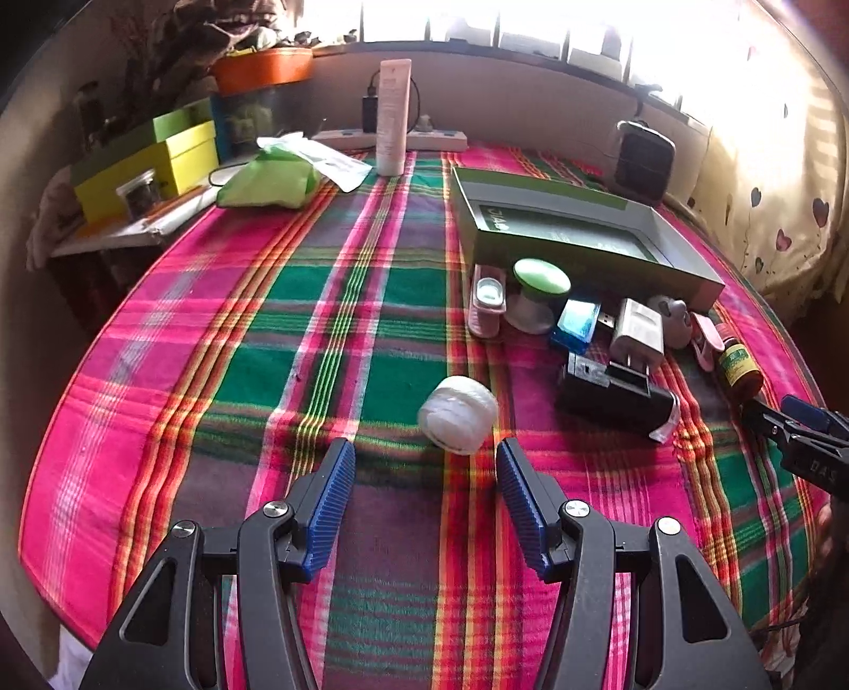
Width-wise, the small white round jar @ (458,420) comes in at 2.6cm.
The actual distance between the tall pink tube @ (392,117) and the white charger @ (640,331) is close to 32.2cm.
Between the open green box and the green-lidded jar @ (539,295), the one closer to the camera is the green-lidded jar.
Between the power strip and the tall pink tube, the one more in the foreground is the tall pink tube.
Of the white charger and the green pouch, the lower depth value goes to the white charger.
